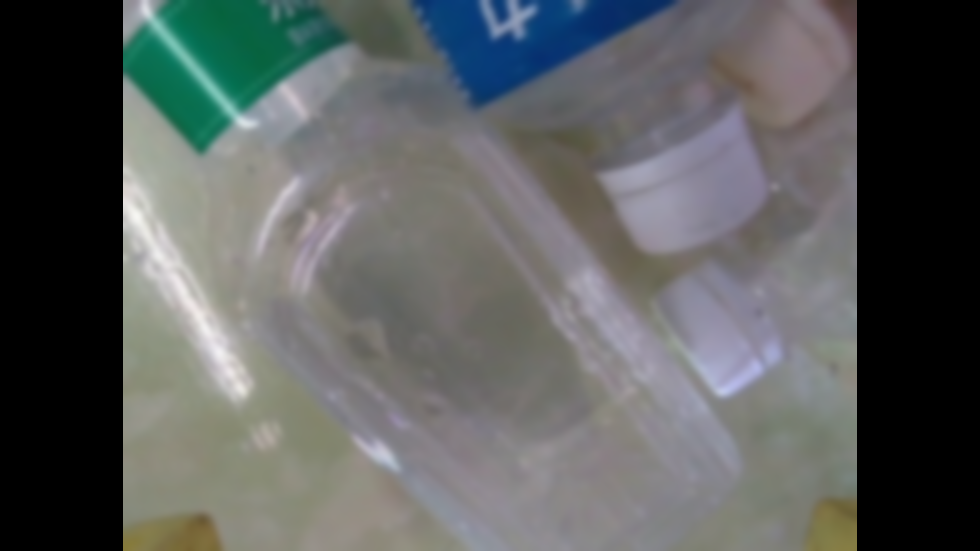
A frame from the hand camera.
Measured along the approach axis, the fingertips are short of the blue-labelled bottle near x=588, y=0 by 1 in.
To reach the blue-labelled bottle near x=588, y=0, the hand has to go right.
